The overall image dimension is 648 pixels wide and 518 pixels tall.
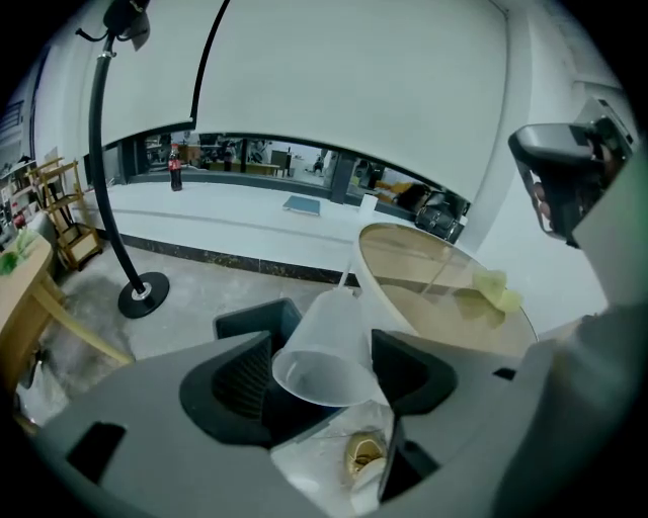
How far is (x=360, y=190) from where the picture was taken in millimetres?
1121

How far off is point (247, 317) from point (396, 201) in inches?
48.80

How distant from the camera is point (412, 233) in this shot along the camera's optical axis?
0.561m

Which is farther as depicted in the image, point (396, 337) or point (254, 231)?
point (254, 231)

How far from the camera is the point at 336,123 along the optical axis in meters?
0.563

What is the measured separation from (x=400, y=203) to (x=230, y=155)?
4.605 feet

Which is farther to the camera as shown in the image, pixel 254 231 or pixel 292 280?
pixel 292 280

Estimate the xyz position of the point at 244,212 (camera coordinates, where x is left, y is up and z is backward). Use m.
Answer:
(0.347, 0.201, -0.604)

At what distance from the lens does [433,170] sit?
2.201ft

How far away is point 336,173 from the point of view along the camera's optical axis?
0.743m

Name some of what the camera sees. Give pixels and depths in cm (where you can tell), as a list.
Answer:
- cup [335,338]
- bin [254,316]: 33.0 cm

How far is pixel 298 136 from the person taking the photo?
0.589 m

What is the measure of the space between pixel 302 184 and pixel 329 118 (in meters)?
0.374

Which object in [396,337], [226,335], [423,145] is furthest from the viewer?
[423,145]

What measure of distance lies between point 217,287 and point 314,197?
0.700 metres

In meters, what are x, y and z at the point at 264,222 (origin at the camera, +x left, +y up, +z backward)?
(0.261, 0.162, -0.631)

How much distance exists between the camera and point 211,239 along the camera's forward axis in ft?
2.194

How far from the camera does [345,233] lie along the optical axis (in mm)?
672
